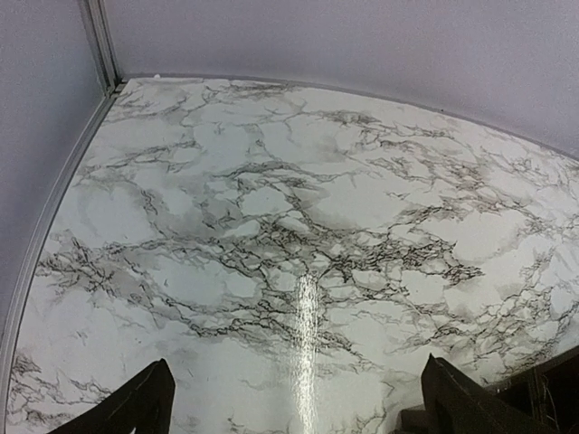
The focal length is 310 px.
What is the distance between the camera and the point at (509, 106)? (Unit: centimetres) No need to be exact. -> About 50 cm from the camera.
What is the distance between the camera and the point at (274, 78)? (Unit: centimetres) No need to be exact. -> About 48 cm from the camera.
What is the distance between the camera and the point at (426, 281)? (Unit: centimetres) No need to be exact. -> About 32 cm from the camera.
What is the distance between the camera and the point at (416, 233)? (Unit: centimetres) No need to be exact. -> About 36 cm from the camera.
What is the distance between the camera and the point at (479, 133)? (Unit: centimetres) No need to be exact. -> About 50 cm from the camera.
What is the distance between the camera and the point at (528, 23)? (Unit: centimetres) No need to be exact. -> About 34 cm from the camera.
